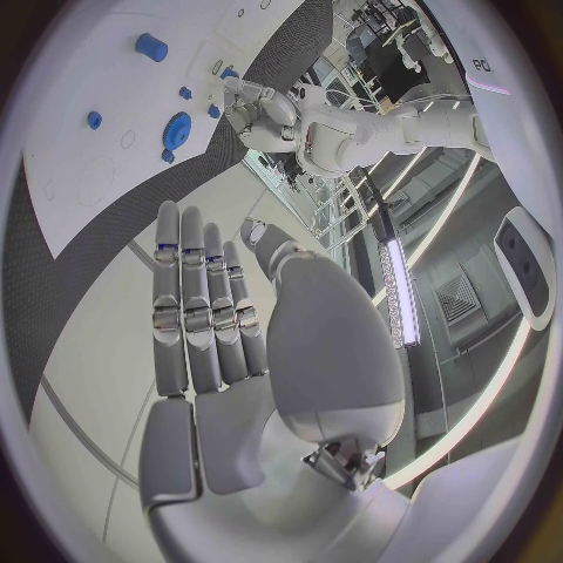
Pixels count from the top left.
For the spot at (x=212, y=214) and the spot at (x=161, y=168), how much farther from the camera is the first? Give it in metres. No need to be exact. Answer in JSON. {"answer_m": 1.0}
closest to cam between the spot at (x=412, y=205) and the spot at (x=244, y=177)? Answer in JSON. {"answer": "spot at (x=244, y=177)"}
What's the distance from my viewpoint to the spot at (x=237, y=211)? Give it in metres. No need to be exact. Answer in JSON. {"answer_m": 1.3}
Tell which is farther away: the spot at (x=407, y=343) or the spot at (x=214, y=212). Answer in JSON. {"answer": "spot at (x=214, y=212)"}
